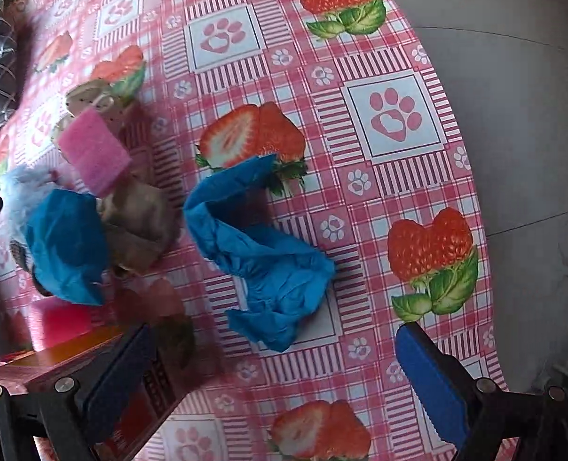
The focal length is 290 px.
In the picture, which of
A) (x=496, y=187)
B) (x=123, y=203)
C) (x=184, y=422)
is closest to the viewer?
(x=123, y=203)

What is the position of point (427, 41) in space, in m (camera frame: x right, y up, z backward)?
(0.490, 0.646, -0.742)

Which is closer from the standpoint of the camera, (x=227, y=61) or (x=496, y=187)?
(x=227, y=61)

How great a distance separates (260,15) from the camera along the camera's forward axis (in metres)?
0.222

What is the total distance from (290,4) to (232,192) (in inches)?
8.01

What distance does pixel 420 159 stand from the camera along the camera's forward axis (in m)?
0.205

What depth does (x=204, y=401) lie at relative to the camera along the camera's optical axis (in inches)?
8.57

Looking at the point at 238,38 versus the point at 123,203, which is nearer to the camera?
the point at 123,203

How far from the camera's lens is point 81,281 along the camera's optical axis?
0.482 feet

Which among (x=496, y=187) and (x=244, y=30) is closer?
(x=244, y=30)

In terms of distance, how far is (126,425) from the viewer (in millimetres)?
128

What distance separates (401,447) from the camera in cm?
16.9

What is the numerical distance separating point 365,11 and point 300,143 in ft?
0.506

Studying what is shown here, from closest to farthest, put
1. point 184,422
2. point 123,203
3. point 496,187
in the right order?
point 123,203, point 184,422, point 496,187

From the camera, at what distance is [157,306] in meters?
0.223

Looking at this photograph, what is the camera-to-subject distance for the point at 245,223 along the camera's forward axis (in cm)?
21.8

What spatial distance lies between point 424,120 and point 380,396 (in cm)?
22.7

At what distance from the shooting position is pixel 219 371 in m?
0.217

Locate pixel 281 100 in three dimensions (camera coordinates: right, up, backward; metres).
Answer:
(-0.001, 0.105, -0.219)

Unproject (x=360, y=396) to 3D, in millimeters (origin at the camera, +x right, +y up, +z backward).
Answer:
(64, -135, -203)

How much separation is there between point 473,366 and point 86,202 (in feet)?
1.094

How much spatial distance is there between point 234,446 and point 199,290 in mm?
149

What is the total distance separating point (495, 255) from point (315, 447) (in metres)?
0.809
